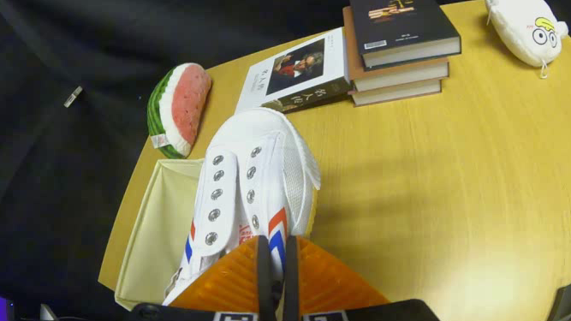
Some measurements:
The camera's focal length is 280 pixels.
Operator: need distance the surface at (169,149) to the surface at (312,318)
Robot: 64.5 cm
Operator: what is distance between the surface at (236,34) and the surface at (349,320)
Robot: 89.7 cm
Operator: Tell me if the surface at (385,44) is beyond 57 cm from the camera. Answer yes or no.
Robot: No
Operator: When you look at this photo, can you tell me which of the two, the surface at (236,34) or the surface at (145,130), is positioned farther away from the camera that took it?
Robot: The surface at (145,130)
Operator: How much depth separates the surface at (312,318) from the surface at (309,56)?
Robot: 45.2 cm
